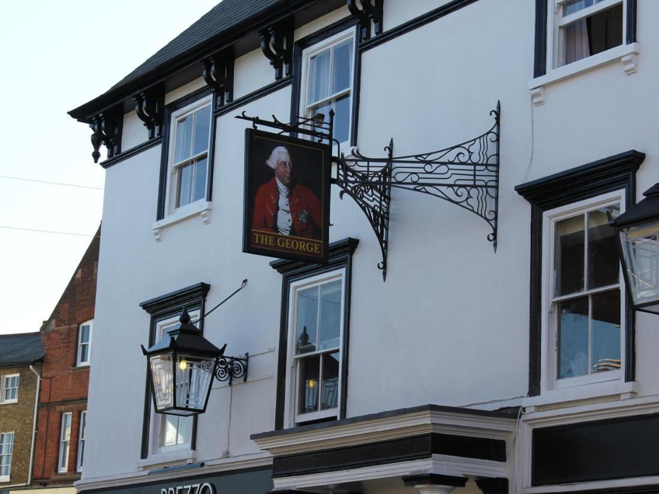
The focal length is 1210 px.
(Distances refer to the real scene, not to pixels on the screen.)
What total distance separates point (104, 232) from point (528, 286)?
9.44 meters

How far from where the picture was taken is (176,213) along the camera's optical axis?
1748cm

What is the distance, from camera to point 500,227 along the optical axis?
1233cm

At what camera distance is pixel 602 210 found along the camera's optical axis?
37.0 ft

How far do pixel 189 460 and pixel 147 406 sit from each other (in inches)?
57.6

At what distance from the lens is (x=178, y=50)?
18.4 metres

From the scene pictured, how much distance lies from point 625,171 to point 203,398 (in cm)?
633

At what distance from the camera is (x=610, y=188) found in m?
11.1

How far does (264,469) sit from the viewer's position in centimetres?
1464

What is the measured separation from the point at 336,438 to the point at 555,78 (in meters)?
4.19

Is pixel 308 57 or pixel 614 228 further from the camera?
pixel 308 57

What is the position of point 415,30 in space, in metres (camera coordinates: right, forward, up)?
(1.01, 14.17, 2.54)

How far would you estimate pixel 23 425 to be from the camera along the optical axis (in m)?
39.8

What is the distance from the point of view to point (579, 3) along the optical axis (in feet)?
39.9

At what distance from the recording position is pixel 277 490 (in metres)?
12.7

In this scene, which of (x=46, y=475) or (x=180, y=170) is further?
(x=46, y=475)

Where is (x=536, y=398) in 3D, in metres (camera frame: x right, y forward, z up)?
(1.93, 11.26, -1.42)

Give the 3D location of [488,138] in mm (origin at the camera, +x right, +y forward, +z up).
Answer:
(1679, 12747, 1144)

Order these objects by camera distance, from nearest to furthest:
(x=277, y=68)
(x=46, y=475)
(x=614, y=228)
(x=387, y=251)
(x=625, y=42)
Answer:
1. (x=614, y=228)
2. (x=625, y=42)
3. (x=387, y=251)
4. (x=277, y=68)
5. (x=46, y=475)

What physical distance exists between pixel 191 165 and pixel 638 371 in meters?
8.87

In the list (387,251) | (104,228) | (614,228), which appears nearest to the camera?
(614,228)

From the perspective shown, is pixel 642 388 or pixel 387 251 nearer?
pixel 642 388

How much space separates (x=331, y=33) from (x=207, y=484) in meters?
6.00
